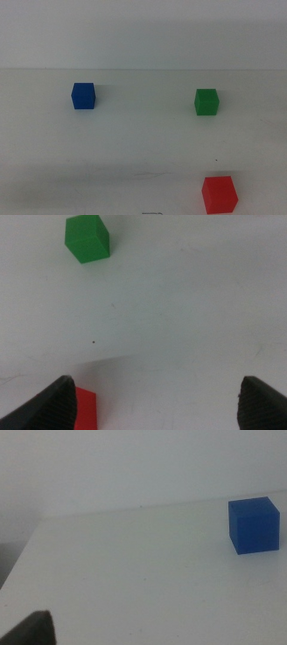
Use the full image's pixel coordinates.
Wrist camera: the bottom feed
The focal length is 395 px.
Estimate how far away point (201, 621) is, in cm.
39.0
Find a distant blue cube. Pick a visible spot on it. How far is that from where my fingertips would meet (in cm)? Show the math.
Where the fingertips would meet: pixel (181, 631), depth ~ 11.9 cm
Distant blue cube: pixel (252, 525), depth ~ 46.6 cm
Ahead = object depth - fingertip depth = 46.6 - 11.9 = 34.7 cm
Right of the fingertips ~ 9.5 cm
Down from the fingertips ~ -4.1 cm
Distance = sqrt(ahead**2 + right**2 + down**2) = sqrt(34.7**2 + 9.5**2 + (-4.1)**2) = 36.2 cm
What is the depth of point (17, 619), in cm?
43.5
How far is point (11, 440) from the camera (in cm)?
60.6
